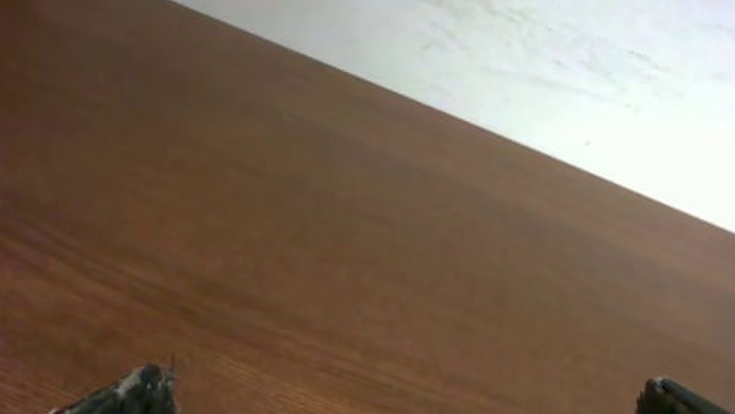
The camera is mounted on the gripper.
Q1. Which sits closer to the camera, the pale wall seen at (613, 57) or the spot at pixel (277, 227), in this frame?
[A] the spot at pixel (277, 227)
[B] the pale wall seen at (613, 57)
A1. [A]

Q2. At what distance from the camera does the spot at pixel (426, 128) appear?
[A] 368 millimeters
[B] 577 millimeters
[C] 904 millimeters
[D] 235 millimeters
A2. [B]

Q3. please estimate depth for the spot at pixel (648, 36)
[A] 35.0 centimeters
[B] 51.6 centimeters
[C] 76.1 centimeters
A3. [B]

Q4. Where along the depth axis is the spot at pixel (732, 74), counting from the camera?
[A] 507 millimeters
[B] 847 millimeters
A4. [A]

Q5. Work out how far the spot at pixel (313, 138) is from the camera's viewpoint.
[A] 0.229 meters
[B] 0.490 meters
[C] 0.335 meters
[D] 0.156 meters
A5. [B]

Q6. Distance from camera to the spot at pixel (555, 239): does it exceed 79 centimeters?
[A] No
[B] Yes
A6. [A]

